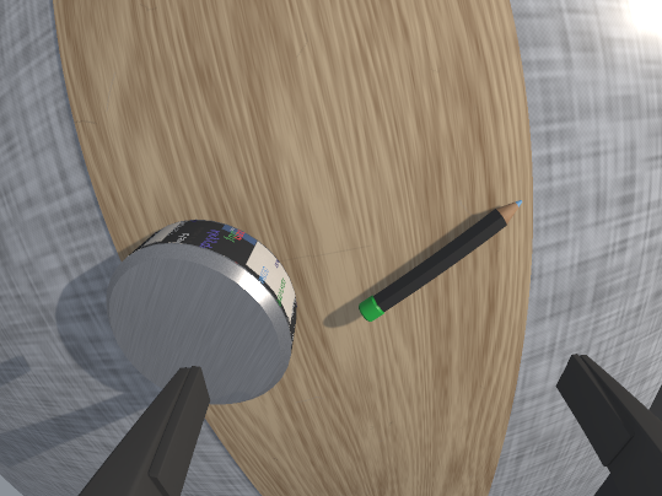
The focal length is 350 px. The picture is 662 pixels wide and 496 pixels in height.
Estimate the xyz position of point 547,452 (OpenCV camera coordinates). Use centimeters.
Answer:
(19.6, 18.7, 23.8)

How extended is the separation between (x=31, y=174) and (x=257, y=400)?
0.609 ft

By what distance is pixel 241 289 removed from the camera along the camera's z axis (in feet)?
0.398

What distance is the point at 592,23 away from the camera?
0.357 ft

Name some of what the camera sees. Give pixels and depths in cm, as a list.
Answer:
- can (205, 310): 12.5 cm
- pencil (437, 262): 14.6 cm

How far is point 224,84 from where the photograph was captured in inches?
4.90

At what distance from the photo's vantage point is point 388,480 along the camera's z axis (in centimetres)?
23.6

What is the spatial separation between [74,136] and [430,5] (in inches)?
6.74

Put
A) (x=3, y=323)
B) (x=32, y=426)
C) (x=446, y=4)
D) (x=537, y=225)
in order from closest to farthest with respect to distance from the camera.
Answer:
1. (x=446, y=4)
2. (x=537, y=225)
3. (x=3, y=323)
4. (x=32, y=426)

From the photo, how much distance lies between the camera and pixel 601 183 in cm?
14.1

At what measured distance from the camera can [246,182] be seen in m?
0.141

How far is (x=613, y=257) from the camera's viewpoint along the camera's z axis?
0.158 metres

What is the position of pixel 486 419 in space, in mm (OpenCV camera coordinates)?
(108, 119, 206)

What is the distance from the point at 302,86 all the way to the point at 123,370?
0.200 m

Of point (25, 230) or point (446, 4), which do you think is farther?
point (25, 230)

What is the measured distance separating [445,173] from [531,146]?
0.044m

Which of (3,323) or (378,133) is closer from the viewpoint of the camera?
(378,133)

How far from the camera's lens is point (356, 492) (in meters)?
0.244
